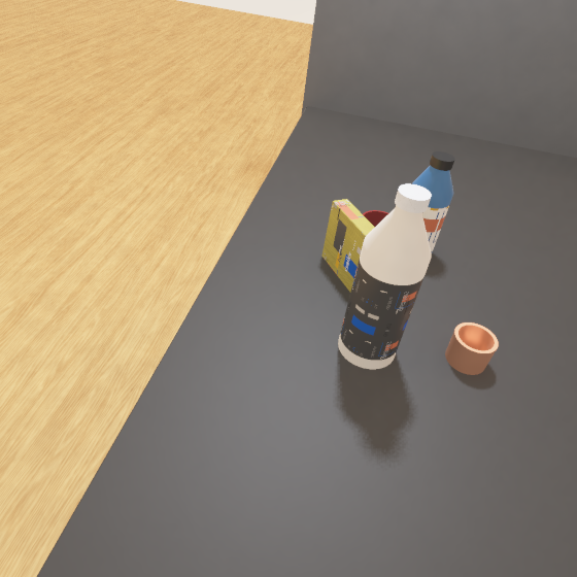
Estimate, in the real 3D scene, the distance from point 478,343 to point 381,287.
Approximately 7 inches.
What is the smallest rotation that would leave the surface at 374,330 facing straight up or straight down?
Approximately 90 deg.
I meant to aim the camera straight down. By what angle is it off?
Approximately 51 deg.
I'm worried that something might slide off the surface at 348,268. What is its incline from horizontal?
Approximately 90 deg.
